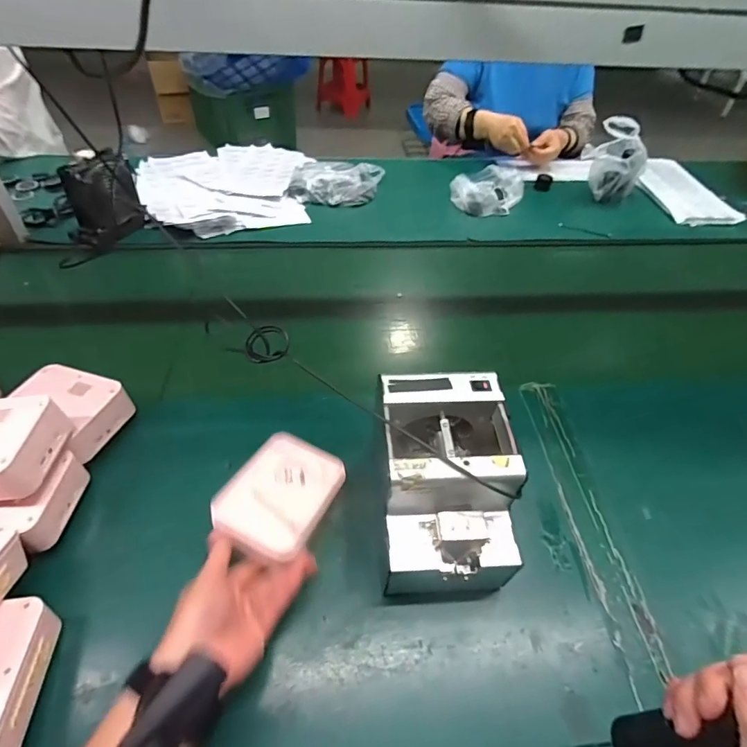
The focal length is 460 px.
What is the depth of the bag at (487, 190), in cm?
110.4
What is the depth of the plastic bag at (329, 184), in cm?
105.7
